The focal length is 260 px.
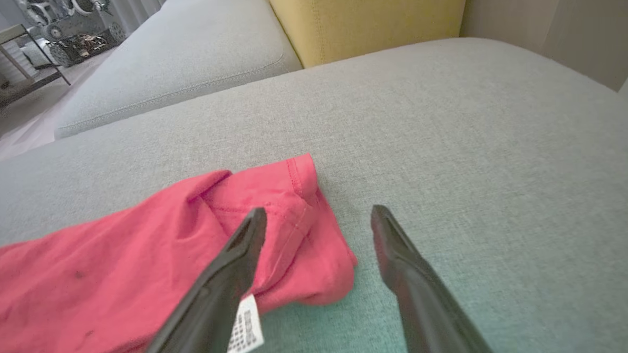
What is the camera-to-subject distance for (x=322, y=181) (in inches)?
8.00

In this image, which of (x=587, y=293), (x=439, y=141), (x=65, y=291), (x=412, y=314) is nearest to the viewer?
(x=412, y=314)

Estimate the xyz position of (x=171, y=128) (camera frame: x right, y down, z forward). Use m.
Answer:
(-0.167, -0.056, 0.307)

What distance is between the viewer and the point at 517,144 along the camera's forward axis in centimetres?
20.3

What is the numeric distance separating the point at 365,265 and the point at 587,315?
4.47 inches

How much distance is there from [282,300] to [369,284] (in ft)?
0.166

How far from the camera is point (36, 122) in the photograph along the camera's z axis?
1.577m

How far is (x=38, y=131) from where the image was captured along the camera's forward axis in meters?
1.455

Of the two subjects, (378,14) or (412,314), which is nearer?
(412,314)

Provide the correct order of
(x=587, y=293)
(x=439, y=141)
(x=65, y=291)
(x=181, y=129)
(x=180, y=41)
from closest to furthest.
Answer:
1. (x=587, y=293)
2. (x=65, y=291)
3. (x=439, y=141)
4. (x=181, y=129)
5. (x=180, y=41)

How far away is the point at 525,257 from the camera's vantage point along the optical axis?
0.142m

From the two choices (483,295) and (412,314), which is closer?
(412,314)

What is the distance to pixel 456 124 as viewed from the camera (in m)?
0.230

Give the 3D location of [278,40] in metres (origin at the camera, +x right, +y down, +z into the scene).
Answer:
(-0.084, -0.317, 0.625)

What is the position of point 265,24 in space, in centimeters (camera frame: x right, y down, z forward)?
(-12.7, -39.8, 70.4)

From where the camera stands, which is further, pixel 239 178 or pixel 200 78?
pixel 200 78

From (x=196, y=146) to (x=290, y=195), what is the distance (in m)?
0.156

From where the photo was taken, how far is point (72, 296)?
0.149 m

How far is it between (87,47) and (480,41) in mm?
3450

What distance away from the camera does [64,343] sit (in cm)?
13.3

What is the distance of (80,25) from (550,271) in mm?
3705

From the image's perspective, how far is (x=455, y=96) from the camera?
26.2 centimetres

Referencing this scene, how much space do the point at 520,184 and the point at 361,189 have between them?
4.26 inches
